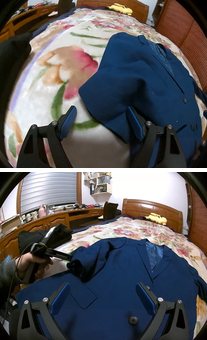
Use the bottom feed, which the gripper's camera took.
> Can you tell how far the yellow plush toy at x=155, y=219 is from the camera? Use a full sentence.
The camera is separated from the yellow plush toy at x=155, y=219 by 46.7 in.
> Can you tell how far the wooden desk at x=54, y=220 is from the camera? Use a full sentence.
The camera is separated from the wooden desk at x=54, y=220 by 33.3 in.
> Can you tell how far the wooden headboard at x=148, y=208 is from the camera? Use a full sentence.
The camera is separated from the wooden headboard at x=148, y=208 by 50.8 in.
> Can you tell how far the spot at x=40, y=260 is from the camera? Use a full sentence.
The camera is separated from the spot at x=40, y=260 by 7.2 in.
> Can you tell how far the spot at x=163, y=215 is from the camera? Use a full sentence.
The camera is separated from the spot at x=163, y=215 by 45.4 in.
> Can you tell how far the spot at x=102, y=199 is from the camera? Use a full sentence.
The camera is separated from the spot at x=102, y=199 by 71.4 in.
